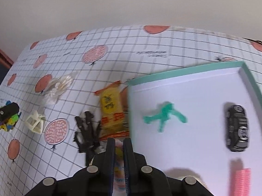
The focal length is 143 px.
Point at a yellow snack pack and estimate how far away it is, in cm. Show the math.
Location: (112, 112)
Edges: (100, 112), (123, 108)
Apparent size = √((123 − 100)² + (112 − 108)²) = 23 px
True size ≈ 3.7 cm
Depth = focal length × true size / apparent size = 143 × 3.7 / 23 = 23.0 cm
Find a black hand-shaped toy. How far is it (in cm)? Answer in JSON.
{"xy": [88, 131], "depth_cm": 23.3}
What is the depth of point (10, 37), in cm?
77.1
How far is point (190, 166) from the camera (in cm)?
16.9
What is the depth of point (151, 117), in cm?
20.6
